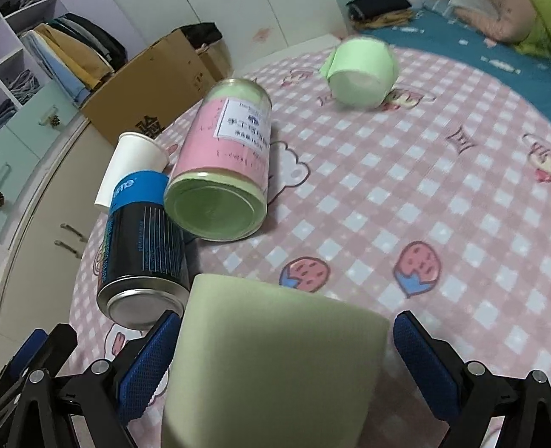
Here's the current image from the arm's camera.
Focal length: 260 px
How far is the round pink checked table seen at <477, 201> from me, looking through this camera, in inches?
5.0 in

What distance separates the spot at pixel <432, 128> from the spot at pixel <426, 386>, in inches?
7.2 in

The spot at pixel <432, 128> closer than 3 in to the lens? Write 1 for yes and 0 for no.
0

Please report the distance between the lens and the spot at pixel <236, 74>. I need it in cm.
132.8 cm

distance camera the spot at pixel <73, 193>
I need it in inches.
29.1 in

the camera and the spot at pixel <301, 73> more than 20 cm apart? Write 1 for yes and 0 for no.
1

